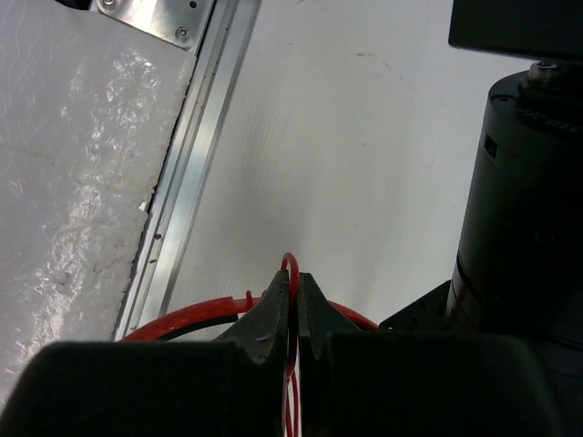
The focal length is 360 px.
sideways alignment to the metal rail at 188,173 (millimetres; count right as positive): -94
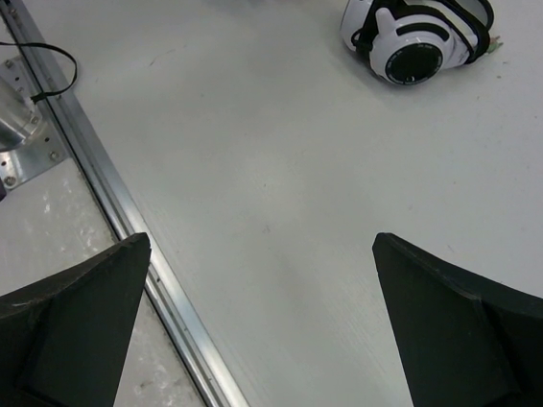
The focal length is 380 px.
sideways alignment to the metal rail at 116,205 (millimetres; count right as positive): -178
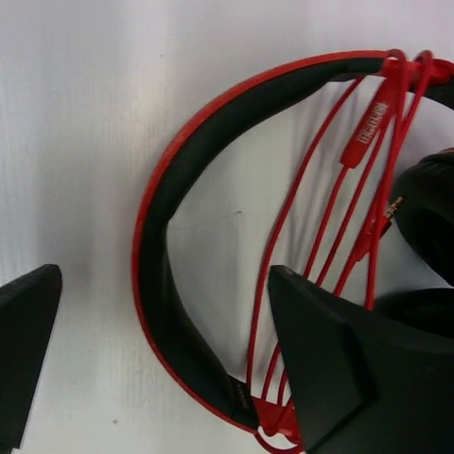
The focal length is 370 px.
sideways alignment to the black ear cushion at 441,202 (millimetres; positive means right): +114
